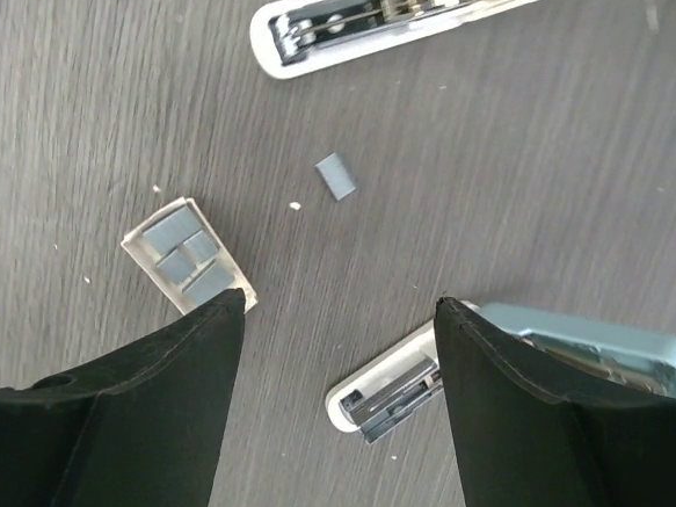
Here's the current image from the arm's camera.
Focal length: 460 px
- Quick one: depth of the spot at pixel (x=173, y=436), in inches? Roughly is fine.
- Around 4 in.
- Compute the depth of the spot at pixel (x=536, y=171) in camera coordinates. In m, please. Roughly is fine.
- 0.26 m.
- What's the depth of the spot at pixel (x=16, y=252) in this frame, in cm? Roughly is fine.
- The camera is 19 cm from the spot at pixel (x=16, y=252).
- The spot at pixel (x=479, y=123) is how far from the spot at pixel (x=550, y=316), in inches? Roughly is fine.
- Roughly 4 in in a straight line.
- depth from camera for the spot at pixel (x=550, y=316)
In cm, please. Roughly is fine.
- Somewhere near 22 cm.
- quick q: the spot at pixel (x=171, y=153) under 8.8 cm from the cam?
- no
